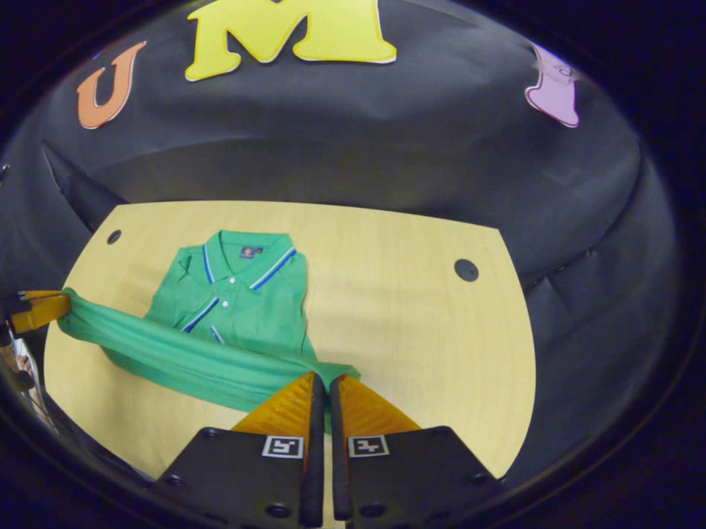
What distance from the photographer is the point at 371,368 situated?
0.299 meters

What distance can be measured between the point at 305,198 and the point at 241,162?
0.167 m

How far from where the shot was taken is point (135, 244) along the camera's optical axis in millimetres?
378

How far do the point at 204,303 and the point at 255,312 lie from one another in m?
0.093

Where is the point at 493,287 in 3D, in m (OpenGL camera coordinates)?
(0.283, -0.049, -0.409)

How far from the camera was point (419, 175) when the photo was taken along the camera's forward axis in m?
0.416

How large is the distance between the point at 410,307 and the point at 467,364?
14.5cm

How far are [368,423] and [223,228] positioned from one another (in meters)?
0.478

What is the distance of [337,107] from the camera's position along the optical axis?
0.973 ft

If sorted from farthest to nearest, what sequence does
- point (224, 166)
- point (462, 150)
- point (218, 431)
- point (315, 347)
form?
1. point (224, 166)
2. point (462, 150)
3. point (315, 347)
4. point (218, 431)

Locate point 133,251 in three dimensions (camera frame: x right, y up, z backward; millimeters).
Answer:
(-502, 40, -364)

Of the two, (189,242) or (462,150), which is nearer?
(462,150)

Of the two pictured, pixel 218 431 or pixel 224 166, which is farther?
pixel 224 166

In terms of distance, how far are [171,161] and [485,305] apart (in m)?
0.724

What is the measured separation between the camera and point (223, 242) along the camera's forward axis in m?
0.403

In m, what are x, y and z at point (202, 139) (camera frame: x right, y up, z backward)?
(-0.278, 0.280, -0.323)

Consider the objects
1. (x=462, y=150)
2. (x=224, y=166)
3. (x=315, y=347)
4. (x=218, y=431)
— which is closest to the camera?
(x=218, y=431)

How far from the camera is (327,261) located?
16.08 inches

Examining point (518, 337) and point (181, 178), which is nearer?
point (518, 337)

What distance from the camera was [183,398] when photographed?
0.217m

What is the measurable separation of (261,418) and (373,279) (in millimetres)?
331

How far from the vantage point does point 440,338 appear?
33.7cm

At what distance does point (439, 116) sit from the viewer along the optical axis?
29.4 centimetres
